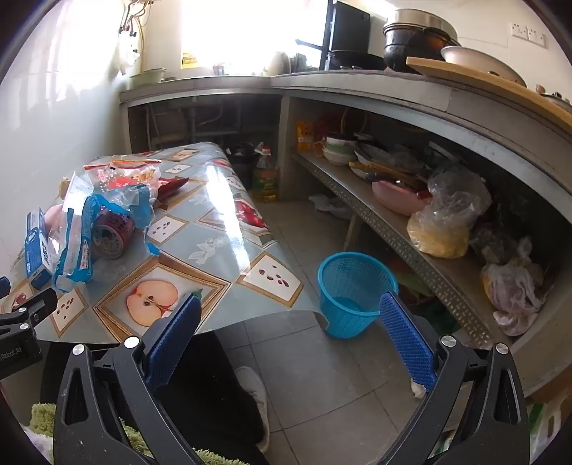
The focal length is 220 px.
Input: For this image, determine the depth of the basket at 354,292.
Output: About 0.766 meters
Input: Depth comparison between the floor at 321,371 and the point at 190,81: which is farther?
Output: The point at 190,81
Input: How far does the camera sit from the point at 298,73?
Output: About 0.746 meters
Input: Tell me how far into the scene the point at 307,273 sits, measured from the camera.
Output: About 0.903 meters
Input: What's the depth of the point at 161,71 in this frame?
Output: About 0.860 meters
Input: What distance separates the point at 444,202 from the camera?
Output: About 0.422 meters
